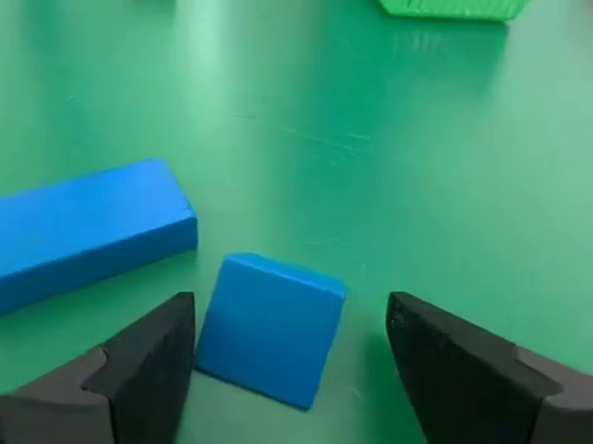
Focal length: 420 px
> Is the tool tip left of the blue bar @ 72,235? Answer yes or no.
No.
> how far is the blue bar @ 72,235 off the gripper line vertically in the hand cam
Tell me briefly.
Roughly 0.7 in up.
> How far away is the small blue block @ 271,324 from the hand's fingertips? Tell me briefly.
My estimate: 0.4 in.
